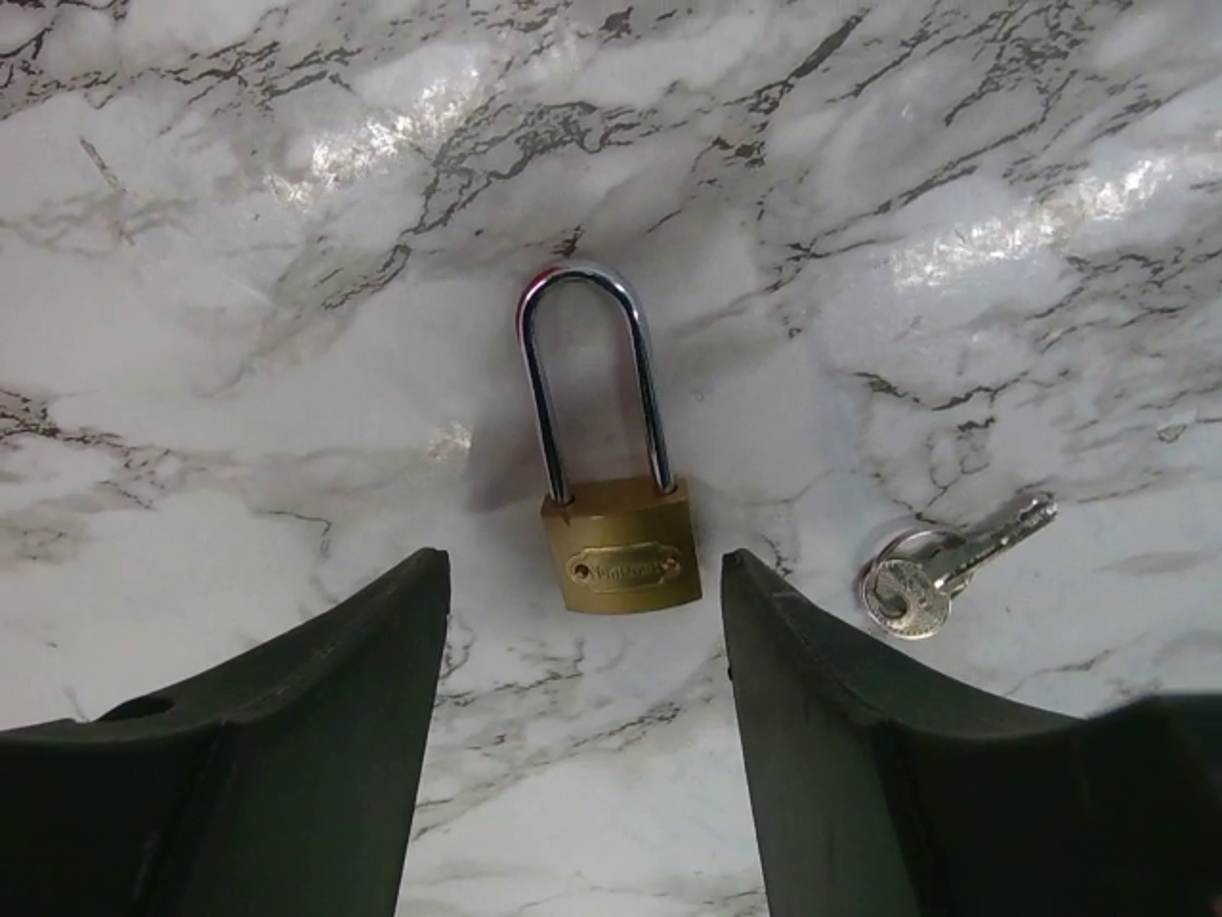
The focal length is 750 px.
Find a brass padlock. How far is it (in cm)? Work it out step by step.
Pixel: (621, 535)
Edge pixels: (578, 261), (630, 612)
Apparent span = √((630 - 578)² + (612 - 261)²) = 355 px
Physical span ≈ 7.2 cm
Depth = focal length × physical span / apparent span = 750 × 7.2 / 355 = 15.2 cm
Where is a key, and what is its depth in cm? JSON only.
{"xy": [909, 583], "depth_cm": 16.1}
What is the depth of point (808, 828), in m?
0.081
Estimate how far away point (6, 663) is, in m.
0.198
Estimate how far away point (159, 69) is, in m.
0.124
